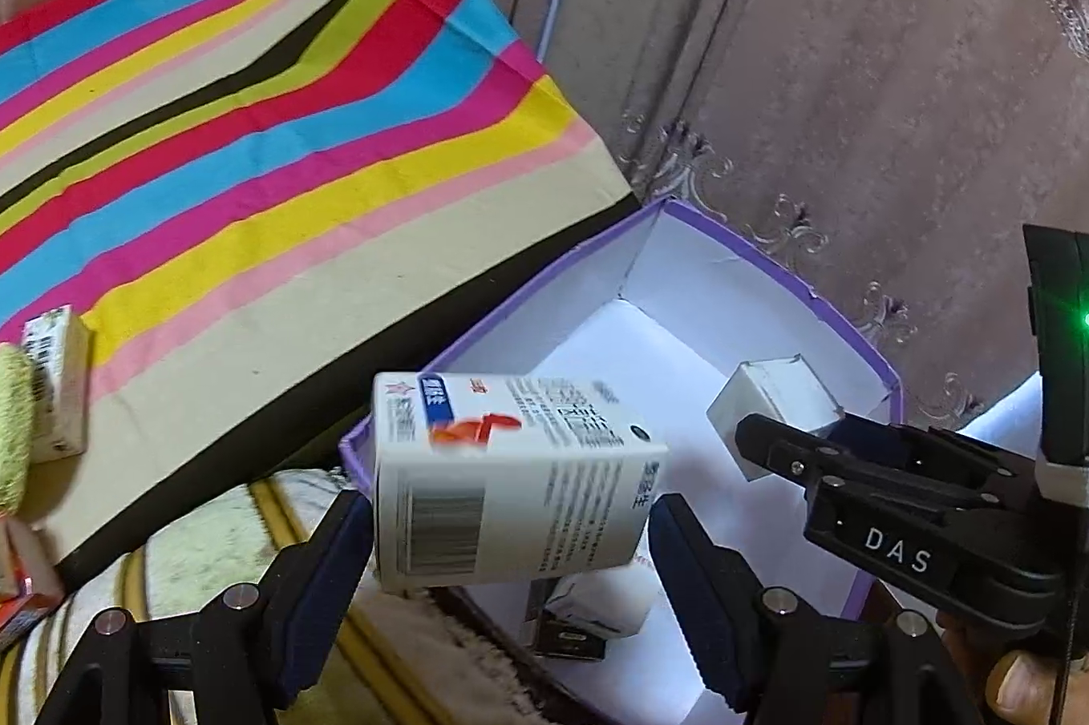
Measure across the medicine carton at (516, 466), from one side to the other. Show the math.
True size ≈ 5.1 cm
Edge pixels: (516, 375), (516, 582)
Size in pixels = 582 − 375 = 207 px
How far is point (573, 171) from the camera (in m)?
0.353
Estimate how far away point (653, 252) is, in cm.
38.0
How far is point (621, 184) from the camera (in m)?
0.352
